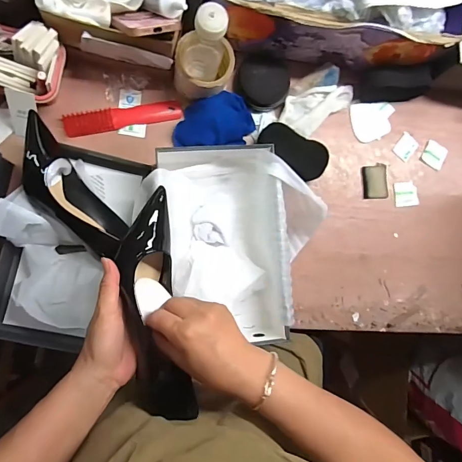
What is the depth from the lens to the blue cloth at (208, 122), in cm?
60.6
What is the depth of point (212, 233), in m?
0.512
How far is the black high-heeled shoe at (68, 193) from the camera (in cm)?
55.2
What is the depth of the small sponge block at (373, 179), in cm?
67.2
